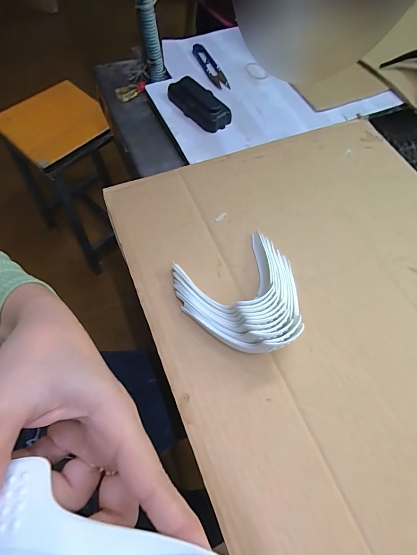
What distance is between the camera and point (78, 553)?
0.424ft

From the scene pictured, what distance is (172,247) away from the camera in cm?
34.8

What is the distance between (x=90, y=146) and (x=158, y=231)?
695 mm

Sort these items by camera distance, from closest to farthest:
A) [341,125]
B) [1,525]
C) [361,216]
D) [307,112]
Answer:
[1,525], [361,216], [341,125], [307,112]

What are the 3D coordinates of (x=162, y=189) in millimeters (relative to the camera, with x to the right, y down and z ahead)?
(-56, -108, 384)

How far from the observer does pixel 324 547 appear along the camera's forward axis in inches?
9.14

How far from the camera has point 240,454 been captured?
25.8 cm

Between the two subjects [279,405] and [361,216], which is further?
[361,216]

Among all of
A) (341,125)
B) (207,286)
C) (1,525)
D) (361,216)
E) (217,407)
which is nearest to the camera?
(1,525)

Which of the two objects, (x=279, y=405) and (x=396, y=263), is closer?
(x=279, y=405)

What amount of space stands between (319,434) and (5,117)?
1.069 metres

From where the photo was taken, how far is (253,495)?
0.805ft

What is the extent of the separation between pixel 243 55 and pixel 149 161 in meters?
0.282

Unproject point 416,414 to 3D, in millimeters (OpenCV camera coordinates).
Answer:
(181, 119, 275)

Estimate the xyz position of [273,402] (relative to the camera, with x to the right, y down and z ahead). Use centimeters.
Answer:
(5.7, 11.1, 27.8)

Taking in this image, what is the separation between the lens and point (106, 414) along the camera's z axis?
15.3 centimetres

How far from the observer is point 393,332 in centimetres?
31.0

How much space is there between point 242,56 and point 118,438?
639 millimetres

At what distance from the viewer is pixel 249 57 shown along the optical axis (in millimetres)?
566

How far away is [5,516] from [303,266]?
0.999 ft

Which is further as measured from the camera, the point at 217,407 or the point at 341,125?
the point at 341,125

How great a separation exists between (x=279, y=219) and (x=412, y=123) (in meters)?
0.450

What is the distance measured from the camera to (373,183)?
1.307 feet
